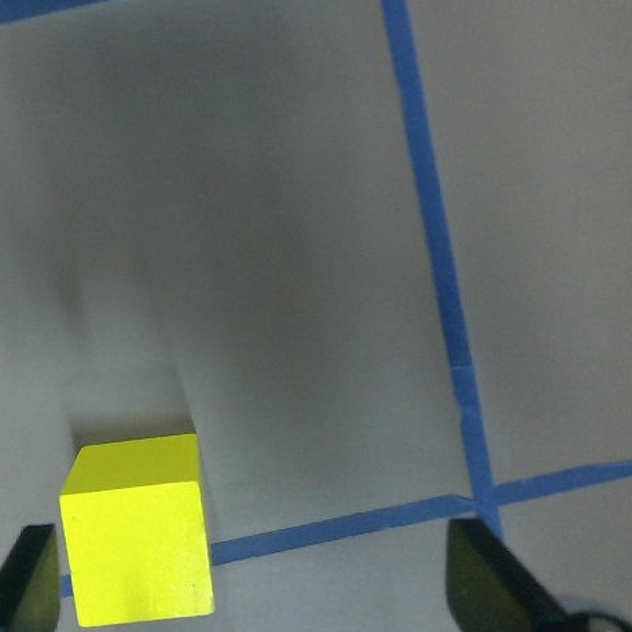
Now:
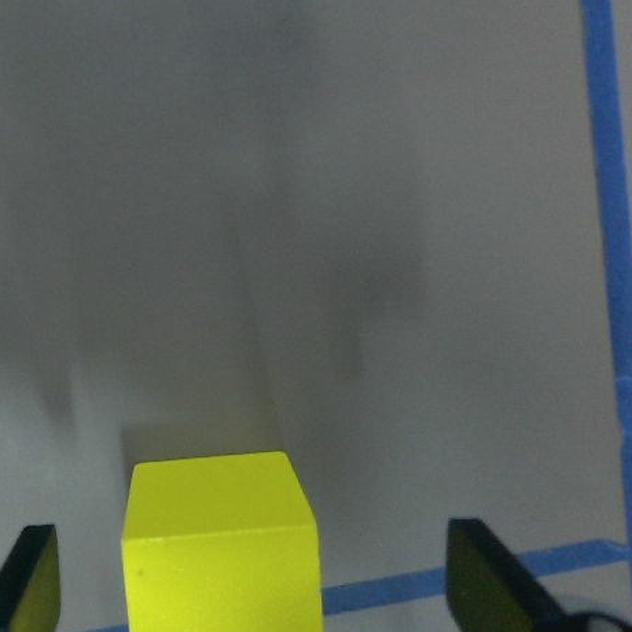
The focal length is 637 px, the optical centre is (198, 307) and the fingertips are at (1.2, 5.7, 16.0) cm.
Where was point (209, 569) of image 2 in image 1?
[124, 514]
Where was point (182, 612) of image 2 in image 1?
[105, 547]
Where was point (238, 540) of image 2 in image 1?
[147, 493]
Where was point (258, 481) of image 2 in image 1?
[169, 453]
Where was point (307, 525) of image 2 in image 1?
[198, 481]
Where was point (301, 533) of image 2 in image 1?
[194, 487]
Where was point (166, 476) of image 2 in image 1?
[102, 452]
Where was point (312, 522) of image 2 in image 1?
[202, 479]
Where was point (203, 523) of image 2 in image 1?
[120, 483]
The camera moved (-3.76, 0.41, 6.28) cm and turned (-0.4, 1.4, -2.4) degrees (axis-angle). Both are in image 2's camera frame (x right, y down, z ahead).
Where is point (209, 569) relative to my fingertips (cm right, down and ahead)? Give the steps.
In image 1: (124, 514)
Lens distortion: small
With the camera's turn undone = (124, 514) rotated by (0.4, -1.4, 2.4) degrees = (100, 506)
Disparity in x = 100 - 209 = -109 px
Pixels from centre = 100 - 198 = -98 px
Depth = (focal length * move right - pixels from centre * move ahead) / disparity = (637 * (-3.76) - (-98) * 6.28) / (-109) = (-2395.12 - (-615.44)) / (-109) = -1779.68 / (-109) = 16.3 cm
Right of the camera = (x - centre x) * depth / focal length = (209 - 198) * 16.3 / 637 = 0.3 cm
Down from the camera = (y - centre y) * depth / focal length = (569 - 307) * 16.3 / 637 = 6.7 cm
Offset = (right, down, depth) - fingertips = (0.3, 6.7, 16.3) - (1.2, 5.7, 16.0) = (-0.9, 1.0, 0.3) cm
Between the fingers? yes
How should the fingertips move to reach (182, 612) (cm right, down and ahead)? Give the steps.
In image 1: (105, 547)
Lens distortion: small
With the camera's turn undone = (105, 547) rotated by (0.4, -1.4, 2.4) degrees = (79, 538)
Disparity in x = 79 - 182 = -103 px
Pixels from centre = 79 - 198 = -119 px
Depth = (focal length * move right - pixels from centre * move ahead) / disparity = (637 * (-3.76) - (-119) * 6.28) / (-103) = (-2395.12 - (-747.32)) / (-103) = -1647.8 / (-103) = 16.0 cm
Right of the camera = (x - centre x) * depth / focal length = (182 - 198) * 16.0 / 637 = -0.4 cm
Down from the camera = (y - centre y) * depth / focal length = (612 - 307) * 16.0 / 637 = 7.7 cm
Offset = (right, down, depth) - fingertips = (-0.4, 7.7, 16.0) - (1.2, 5.7, 16.0) = (-1.6, 2.0, 0.0) cm
Between the fingers? no
